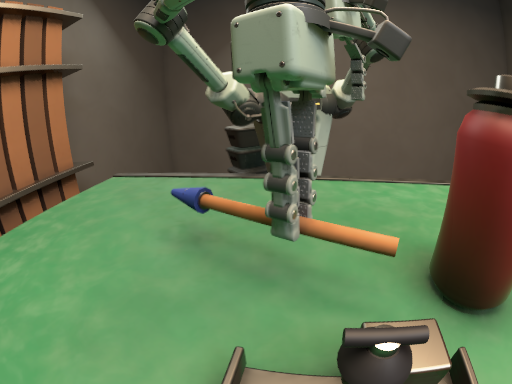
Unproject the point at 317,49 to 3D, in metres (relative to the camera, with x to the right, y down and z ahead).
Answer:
(0.044, -0.103, 0.157)

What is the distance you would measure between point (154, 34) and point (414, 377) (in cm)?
54.0

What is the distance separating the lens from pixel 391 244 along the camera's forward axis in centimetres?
16.9

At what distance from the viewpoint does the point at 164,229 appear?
1.126 ft

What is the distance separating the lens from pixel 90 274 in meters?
0.238

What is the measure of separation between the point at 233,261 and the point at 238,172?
766 millimetres

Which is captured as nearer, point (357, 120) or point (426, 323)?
point (426, 323)

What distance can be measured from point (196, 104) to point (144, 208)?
228.3 centimetres

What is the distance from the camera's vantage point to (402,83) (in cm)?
192.6

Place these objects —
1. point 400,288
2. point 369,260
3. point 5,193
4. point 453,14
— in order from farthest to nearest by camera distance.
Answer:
point 453,14
point 5,193
point 369,260
point 400,288

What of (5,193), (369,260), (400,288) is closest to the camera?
(400,288)

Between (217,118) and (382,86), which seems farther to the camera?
(217,118)

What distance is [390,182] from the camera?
48.3 centimetres

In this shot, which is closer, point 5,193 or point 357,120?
point 5,193

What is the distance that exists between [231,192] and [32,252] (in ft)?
1.220

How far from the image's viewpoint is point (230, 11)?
2.036 m

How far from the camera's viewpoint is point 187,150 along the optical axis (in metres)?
2.663

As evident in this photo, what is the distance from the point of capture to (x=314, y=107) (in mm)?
201

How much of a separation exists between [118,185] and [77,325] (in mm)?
462

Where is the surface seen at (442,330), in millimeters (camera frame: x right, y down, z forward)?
(152, 113, 143)

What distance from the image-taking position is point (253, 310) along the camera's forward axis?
0.197 m

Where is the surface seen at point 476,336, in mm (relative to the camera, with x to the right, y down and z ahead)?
(180, 118, 124)

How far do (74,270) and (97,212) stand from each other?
19.3 centimetres
